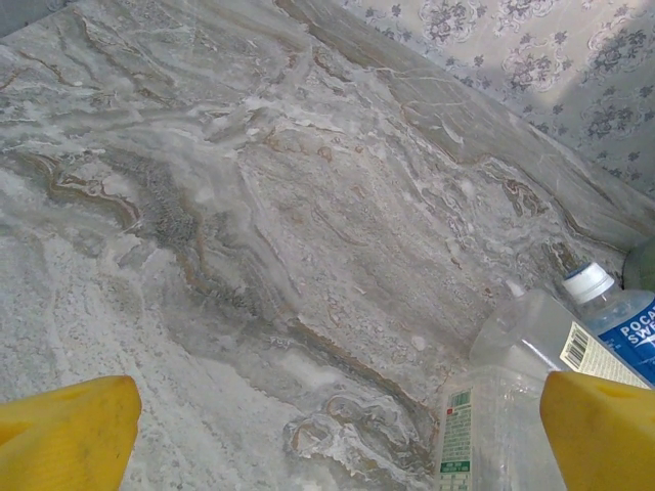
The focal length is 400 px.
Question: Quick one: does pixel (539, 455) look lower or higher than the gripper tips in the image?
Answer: lower

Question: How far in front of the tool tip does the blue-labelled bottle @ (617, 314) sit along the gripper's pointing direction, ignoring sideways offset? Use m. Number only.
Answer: 0.17

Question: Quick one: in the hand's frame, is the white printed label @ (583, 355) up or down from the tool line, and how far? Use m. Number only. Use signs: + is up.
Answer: -0.09

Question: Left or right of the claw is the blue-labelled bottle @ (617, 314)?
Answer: right

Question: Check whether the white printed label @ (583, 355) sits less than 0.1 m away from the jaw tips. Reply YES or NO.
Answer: NO

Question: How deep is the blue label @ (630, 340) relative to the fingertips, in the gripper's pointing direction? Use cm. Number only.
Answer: 16

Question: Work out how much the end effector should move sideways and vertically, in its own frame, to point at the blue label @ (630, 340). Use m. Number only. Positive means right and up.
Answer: (0.21, -0.11)

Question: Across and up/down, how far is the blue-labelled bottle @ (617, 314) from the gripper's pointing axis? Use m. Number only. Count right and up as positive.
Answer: (0.21, -0.10)

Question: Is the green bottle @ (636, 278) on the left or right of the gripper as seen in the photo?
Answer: right

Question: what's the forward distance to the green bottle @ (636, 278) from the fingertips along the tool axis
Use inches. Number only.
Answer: 10

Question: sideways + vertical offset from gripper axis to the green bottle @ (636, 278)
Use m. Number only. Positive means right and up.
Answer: (0.28, -0.12)

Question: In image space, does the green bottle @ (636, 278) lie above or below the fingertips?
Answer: above

